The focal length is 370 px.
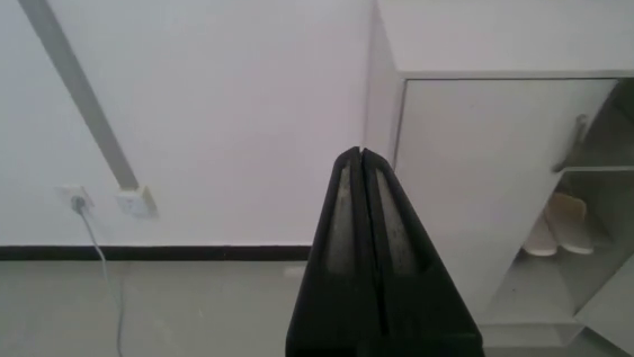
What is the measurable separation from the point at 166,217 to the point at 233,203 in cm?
22.3

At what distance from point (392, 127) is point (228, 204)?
0.695m

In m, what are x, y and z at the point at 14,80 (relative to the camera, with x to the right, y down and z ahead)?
(-0.656, -0.213, 0.822)

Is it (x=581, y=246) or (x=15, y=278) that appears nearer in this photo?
(x=581, y=246)

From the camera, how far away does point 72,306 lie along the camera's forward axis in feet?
3.813

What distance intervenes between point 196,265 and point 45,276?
1.598 ft

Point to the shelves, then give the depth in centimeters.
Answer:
(618,167), 65.4 centimeters

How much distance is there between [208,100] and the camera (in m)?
0.835

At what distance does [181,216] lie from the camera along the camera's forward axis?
3.641 feet

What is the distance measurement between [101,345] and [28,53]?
79.6cm

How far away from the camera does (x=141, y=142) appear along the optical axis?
3.023 feet

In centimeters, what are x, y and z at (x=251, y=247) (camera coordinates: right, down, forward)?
(-20.8, 21.8, 118.9)

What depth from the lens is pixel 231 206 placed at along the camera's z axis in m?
1.074

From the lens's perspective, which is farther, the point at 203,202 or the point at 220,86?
the point at 203,202

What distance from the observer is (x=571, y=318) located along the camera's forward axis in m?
0.923

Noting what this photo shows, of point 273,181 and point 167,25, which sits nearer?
point 167,25

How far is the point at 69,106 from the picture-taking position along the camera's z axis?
33.68 inches

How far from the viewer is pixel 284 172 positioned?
975mm
